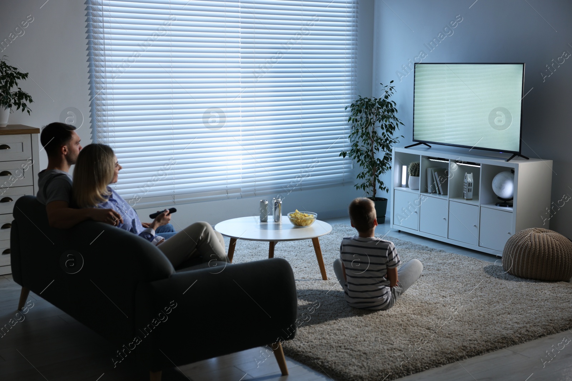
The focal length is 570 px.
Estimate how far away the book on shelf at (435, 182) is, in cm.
511.7
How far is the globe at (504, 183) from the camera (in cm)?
443.0
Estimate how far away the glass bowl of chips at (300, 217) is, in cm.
392.8
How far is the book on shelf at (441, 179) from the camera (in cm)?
506.6
